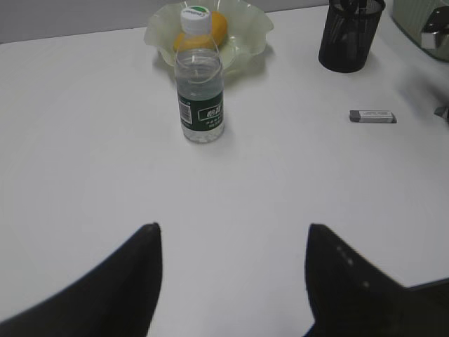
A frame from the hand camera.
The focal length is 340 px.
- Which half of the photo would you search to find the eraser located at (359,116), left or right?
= right
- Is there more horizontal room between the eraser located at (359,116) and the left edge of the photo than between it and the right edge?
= yes
